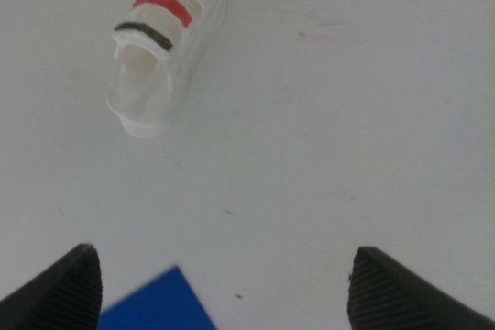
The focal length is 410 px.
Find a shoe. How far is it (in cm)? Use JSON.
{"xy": [157, 55], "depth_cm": 26.0}
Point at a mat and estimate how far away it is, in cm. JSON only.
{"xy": [160, 307], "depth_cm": 30.6}
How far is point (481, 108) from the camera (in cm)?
25.2
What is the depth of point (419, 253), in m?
0.26
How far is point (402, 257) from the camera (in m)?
0.26
